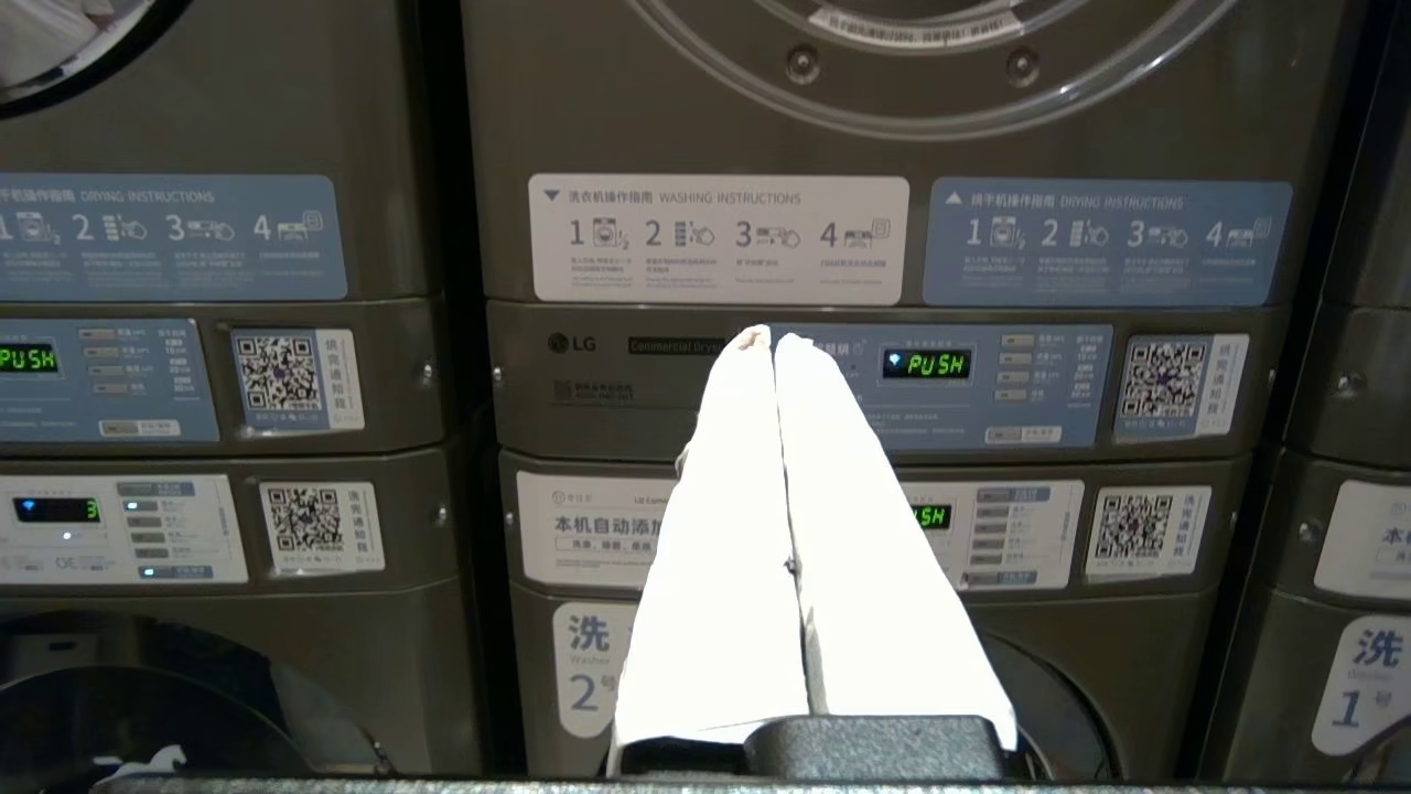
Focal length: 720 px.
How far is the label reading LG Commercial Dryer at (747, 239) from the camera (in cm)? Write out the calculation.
Real size ~ 28.4 cm
Endpoints: (532, 237), (903, 241)
Apparent size = sqrt((903 - 532)**2 + (241 - 237)**2) = 371 px
Distance from the camera = focal length * real size / apparent size = 720 * 28.4 / 371 = 55.1 cm
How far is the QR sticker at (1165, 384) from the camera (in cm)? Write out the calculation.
Real size ~ 6.4 cm
Endpoints: (1165, 342), (1165, 417)
Apparent size = 417 - 342 = 75 px
Distance from the camera = focal length * real size / apparent size = 720 * 6.4 / 75 = 61.4 cm
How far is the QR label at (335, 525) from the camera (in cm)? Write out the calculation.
Real size ~ 9.6 cm
Endpoints: (268, 530), (378, 522)
Apparent size = sqrt((378 - 268)**2 + (530 - 522)**2) = 110 px
Distance from the camera = focal length * real size / apparent size = 720 * 9.6 / 110 = 62.8 cm
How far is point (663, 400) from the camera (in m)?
0.589
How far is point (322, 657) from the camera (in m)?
0.672
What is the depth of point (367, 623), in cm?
66.5
